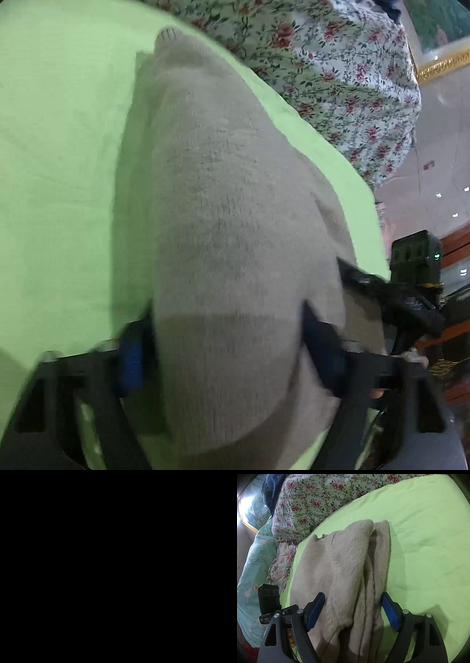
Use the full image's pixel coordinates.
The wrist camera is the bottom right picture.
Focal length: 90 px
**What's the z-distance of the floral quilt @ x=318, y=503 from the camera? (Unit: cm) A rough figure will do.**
29cm

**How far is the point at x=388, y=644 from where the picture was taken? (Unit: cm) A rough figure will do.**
8cm

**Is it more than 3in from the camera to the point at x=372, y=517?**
Yes

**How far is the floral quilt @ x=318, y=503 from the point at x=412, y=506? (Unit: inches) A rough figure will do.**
14in

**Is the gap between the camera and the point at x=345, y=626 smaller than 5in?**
Yes

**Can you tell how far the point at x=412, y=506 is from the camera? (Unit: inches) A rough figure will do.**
4in

